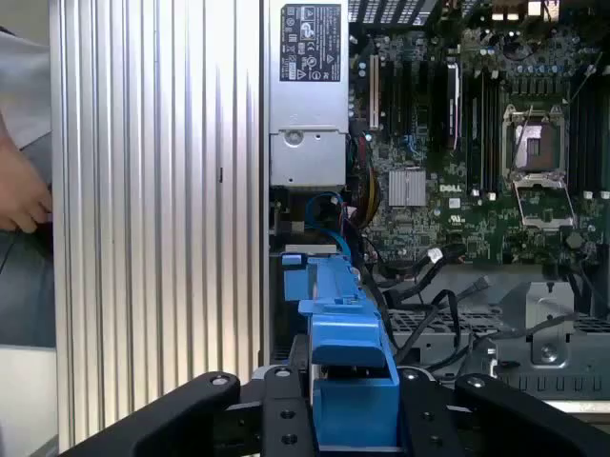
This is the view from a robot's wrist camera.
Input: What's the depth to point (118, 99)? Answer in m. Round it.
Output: about 0.48 m
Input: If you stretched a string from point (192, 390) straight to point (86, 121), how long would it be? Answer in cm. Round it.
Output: about 49 cm
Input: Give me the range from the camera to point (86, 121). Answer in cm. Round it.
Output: about 48 cm
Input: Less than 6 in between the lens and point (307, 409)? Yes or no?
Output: yes
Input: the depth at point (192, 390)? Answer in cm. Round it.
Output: about 10 cm
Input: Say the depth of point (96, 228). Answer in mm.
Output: about 488 mm
